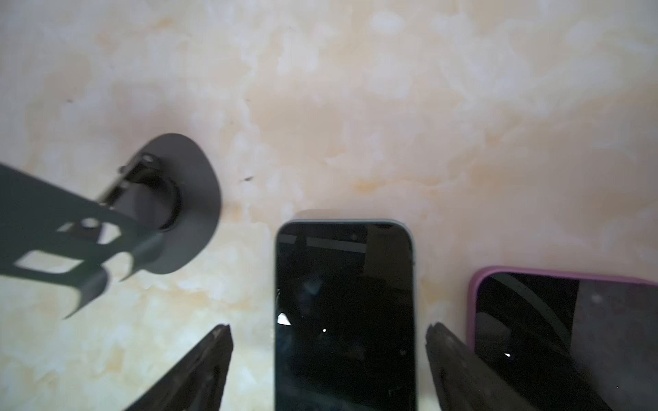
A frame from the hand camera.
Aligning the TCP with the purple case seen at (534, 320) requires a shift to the right.
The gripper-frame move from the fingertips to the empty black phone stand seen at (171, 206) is 99 millimetres left, 23 millimetres up and 66 millimetres forward.
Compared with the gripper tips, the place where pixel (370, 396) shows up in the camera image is lower.
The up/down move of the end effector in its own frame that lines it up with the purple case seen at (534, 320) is 7 millimetres up.
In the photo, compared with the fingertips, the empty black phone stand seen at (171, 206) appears higher.
